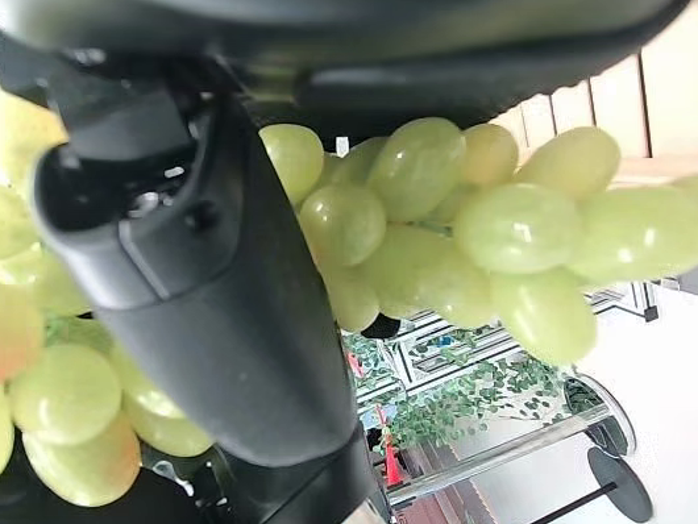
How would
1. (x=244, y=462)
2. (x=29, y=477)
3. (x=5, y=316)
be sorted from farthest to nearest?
1. (x=244, y=462)
2. (x=29, y=477)
3. (x=5, y=316)

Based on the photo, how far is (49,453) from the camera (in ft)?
0.290

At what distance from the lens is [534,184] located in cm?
9.1

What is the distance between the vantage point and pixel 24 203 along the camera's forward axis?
79 mm

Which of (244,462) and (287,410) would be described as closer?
(287,410)

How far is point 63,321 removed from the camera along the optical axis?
94 millimetres

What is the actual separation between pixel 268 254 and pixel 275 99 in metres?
0.025

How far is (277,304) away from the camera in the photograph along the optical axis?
64mm

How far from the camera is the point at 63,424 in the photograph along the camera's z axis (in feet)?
0.278

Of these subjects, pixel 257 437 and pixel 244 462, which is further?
pixel 244 462

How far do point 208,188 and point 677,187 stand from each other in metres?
0.097

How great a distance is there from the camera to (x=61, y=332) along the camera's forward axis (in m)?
0.093

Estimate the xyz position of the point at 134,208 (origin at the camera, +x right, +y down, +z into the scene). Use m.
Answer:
(-0.029, -0.007, 0.051)

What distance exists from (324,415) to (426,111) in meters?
0.071

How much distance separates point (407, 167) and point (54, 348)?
0.094 m

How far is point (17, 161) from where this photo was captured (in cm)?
7.9

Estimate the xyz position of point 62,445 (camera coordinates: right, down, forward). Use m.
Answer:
(-0.068, 0.044, 0.089)

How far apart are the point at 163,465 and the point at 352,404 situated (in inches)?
3.65

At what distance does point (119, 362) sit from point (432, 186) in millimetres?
89

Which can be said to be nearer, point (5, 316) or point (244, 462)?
point (5, 316)

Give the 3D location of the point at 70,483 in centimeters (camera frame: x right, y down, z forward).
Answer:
(-6.9, 5.5, 9.2)

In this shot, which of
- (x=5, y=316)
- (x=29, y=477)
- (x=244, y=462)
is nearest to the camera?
(x=5, y=316)

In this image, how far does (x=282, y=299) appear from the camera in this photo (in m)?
0.065
